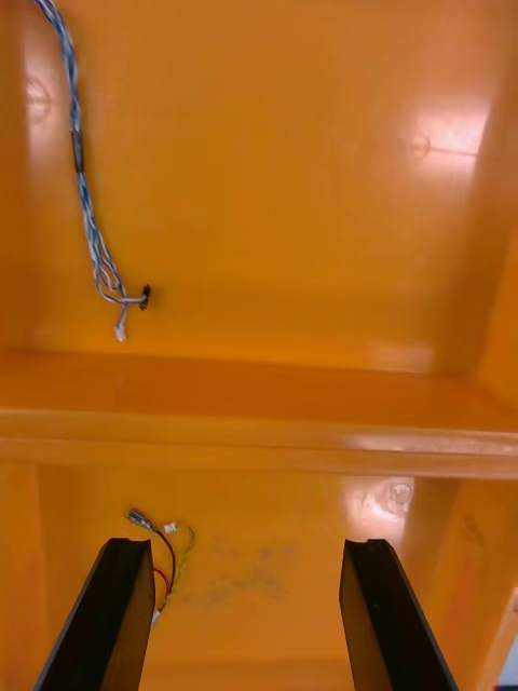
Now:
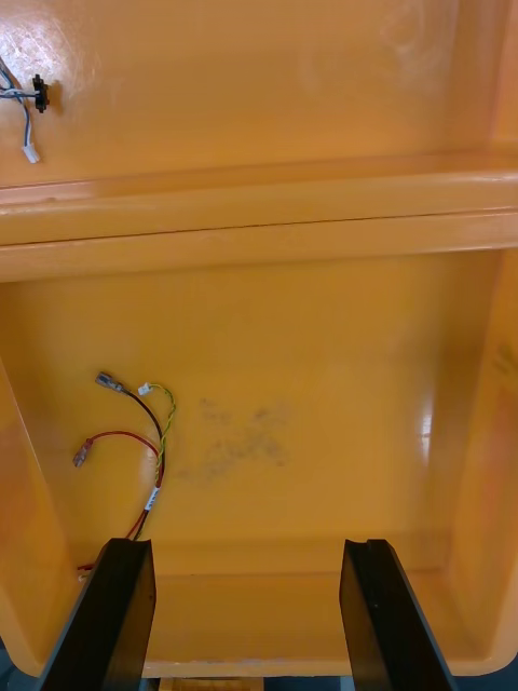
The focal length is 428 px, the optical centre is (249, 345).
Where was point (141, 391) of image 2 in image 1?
[168, 529]
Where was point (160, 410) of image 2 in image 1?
[179, 545]
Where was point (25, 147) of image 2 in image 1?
[116, 328]
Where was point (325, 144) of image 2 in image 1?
[358, 359]
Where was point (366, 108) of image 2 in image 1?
[392, 339]
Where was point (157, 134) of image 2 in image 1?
[230, 335]
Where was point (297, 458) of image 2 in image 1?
[290, 591]
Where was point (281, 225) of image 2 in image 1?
[340, 450]
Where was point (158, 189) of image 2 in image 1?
[244, 404]
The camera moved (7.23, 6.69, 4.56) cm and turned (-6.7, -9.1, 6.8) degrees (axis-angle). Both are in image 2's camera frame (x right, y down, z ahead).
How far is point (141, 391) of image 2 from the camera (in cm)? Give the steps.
Match in image 1: (168, 529)
Lens distortion: small
Corrected for the turn = (168, 529) rotated by (6.7, 9.1, -6.8) degrees = (257, 474)
Disparity in x = 257 - 141 = 116 px
Pixels from centre = 257 - 249 = 8 px
Depth = (focal length * move right - pixels from centre * move ahead) / disparity = (428 * 7.23 - 8 * 4.56) / 116 = (3094.44 - 36.48) / 116 = 3057.96 / 116 = 26.4 cm
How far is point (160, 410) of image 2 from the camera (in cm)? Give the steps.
Match in image 1: (179, 545)
Lens distortion: small
Corrected for the turn = (179, 545) rotated by (6.7, 9.1, -6.8) degrees = (269, 488)
Disparity in x = 269 - 160 = 109 px
Pixels from centre = 269 - 249 = 20 px
Depth = (focal length * move right - pixels from centre * move ahead) / disparity = (428 * 7.23 - 20 * 4.56) / 109 = (3094.44 - 91.2) / 109 = 3003.24 / 109 = 27.6 cm
